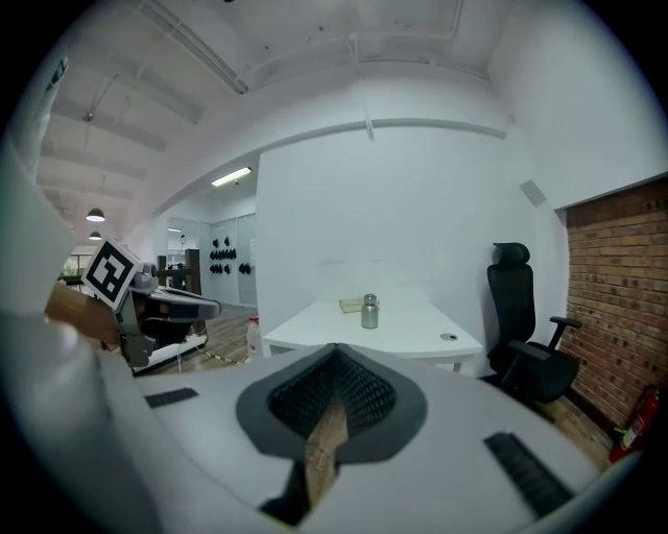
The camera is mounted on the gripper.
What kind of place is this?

An office or workshop space

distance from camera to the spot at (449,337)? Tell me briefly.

Roughly 498 millimeters.

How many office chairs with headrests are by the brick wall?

One

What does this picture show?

A wide-angle view of a white-walled room with a white desk holding a bottle, a black office chair, a brick wall section, and a gripper in the foreground.

